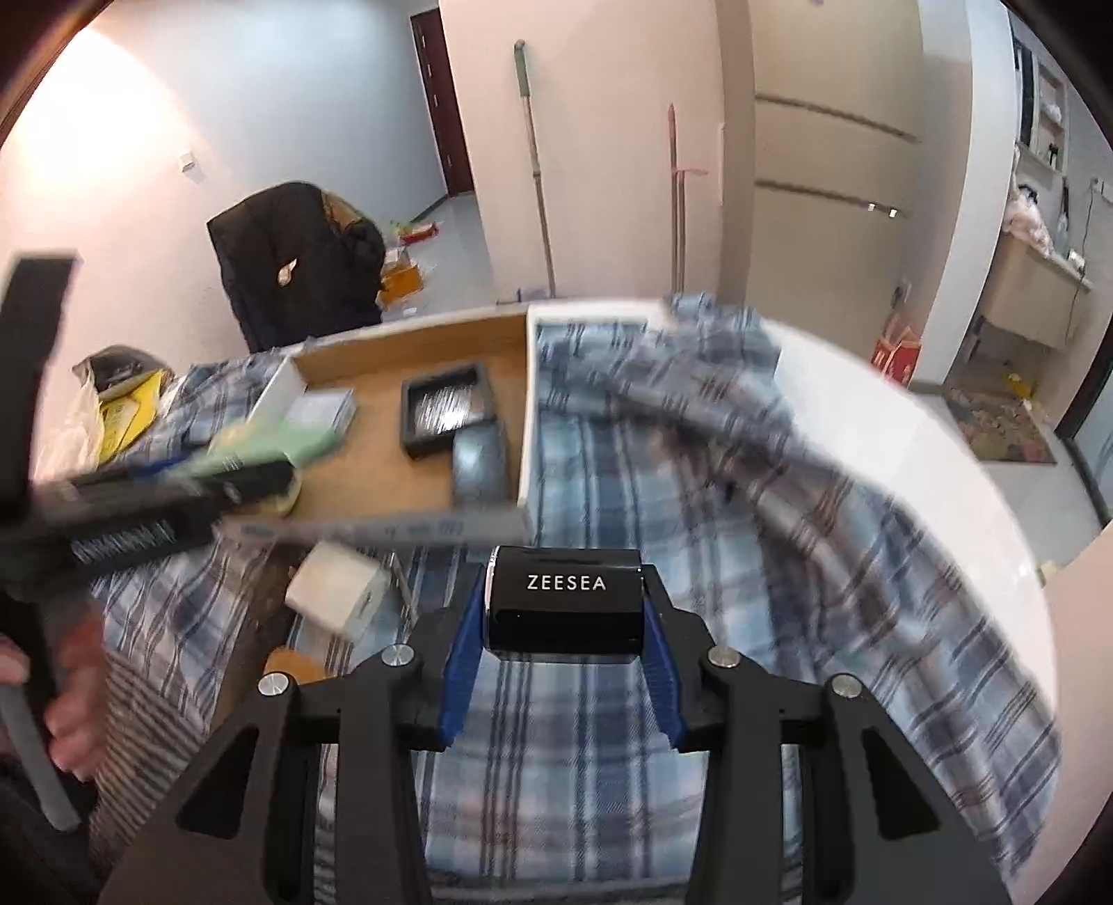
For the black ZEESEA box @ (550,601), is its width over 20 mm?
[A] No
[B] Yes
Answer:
B
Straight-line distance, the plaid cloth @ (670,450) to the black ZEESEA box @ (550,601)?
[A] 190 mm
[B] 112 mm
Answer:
A
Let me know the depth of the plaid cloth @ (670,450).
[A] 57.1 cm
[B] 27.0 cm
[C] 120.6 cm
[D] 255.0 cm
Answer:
B
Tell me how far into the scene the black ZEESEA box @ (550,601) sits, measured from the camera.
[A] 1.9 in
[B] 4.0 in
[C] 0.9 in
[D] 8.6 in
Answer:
B
